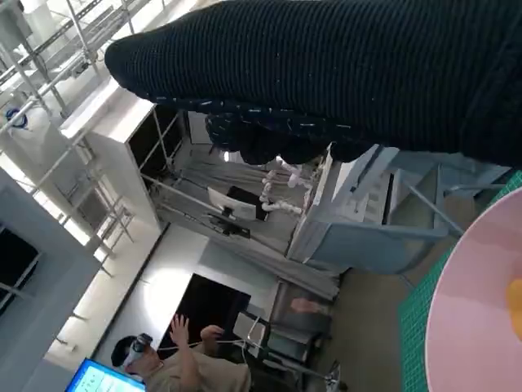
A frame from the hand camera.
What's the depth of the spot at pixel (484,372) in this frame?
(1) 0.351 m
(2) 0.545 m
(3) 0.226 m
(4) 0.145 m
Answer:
3
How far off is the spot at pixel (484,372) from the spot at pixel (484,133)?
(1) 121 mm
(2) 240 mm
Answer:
2
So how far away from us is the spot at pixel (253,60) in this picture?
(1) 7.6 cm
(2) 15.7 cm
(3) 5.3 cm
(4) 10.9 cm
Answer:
1
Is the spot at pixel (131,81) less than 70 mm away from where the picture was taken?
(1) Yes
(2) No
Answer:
2
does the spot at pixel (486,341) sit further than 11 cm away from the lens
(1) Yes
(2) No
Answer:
1
